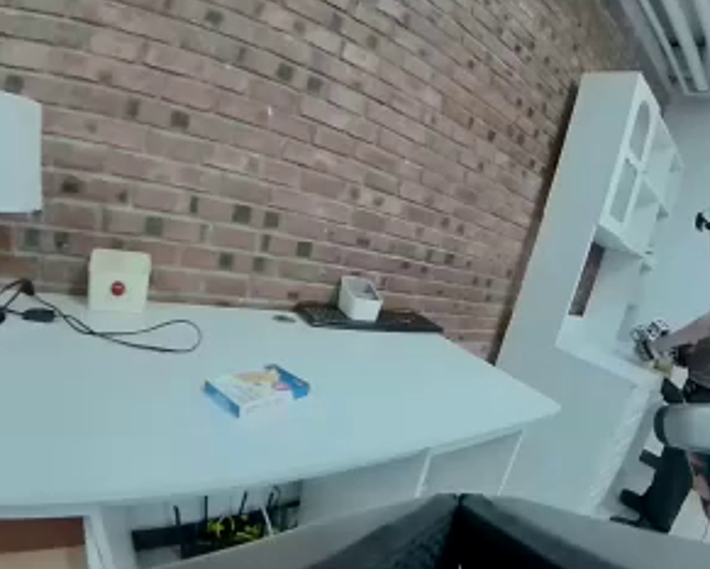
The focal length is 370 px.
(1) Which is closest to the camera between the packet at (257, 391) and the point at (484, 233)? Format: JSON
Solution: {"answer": "packet at (257, 391)"}
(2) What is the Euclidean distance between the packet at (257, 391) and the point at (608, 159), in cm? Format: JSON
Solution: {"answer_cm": 142.2}
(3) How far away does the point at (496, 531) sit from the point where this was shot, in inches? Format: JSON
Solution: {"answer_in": 3.1}
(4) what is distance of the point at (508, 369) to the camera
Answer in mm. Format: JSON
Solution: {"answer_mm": 1444}
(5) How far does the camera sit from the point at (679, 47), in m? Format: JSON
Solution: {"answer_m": 1.422}
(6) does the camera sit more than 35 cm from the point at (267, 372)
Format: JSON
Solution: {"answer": true}
